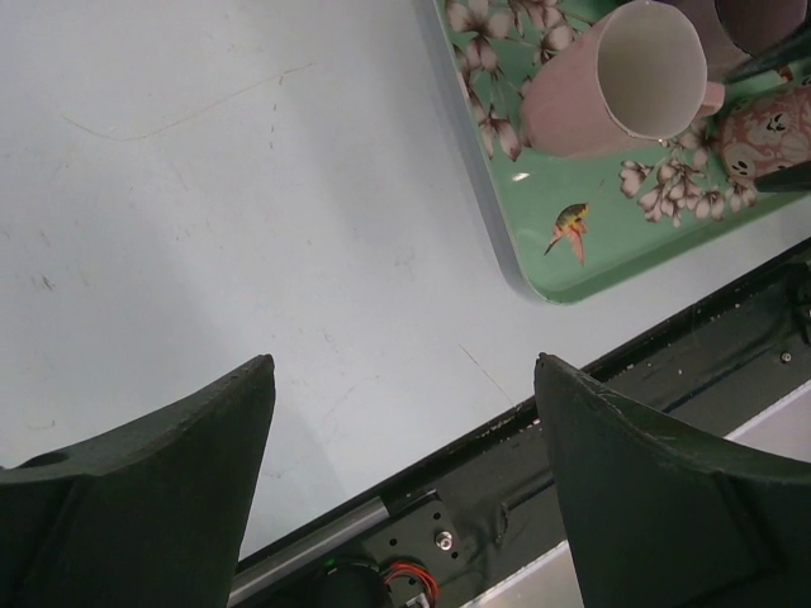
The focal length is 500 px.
If I nudge the mug seen at (x=629, y=85) horizontally to decrease its separation from the gripper, does it move right or left?
Answer: left
Annotating this image, I draw a line starting at the mug seen at (x=629, y=85) and ending at the gripper. Does it head right or left?
Answer: left
